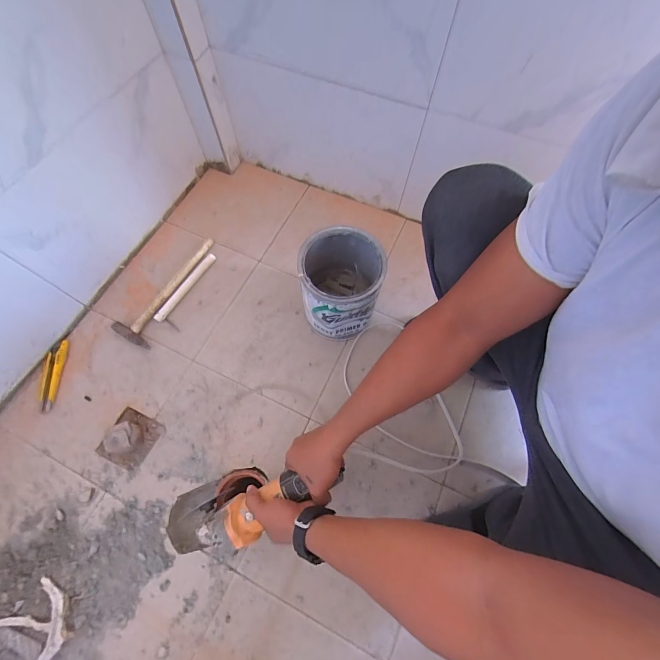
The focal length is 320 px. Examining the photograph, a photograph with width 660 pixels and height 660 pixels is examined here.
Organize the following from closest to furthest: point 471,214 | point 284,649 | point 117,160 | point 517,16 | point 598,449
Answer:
point 598,449, point 471,214, point 517,16, point 284,649, point 117,160

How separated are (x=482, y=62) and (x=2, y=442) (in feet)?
3.929

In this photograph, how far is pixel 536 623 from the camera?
214 mm

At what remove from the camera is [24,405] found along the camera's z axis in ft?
2.345

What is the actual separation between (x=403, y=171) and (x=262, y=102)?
1.354 ft

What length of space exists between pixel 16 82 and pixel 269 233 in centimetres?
54.8

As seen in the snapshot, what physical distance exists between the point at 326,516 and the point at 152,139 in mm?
990

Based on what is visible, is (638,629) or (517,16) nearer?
(638,629)

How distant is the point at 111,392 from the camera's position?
0.724 metres

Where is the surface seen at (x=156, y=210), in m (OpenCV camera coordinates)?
(-0.521, -0.360, 0.947)

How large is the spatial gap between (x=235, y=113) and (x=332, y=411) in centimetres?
85.5

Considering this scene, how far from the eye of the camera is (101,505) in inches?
24.76

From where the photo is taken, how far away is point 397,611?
0.298m

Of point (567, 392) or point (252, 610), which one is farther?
point (252, 610)

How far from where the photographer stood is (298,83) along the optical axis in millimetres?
735

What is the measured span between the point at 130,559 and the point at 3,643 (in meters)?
0.212

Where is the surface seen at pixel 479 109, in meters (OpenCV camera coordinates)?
(0.282, -0.415, 0.592)

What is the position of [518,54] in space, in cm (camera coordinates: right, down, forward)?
(30.1, -44.0, 50.3)

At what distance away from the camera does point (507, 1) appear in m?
0.455

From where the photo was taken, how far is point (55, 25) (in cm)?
82.3

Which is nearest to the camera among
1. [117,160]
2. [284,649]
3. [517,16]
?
[517,16]

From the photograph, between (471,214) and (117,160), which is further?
(117,160)

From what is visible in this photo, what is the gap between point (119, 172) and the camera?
81.7cm
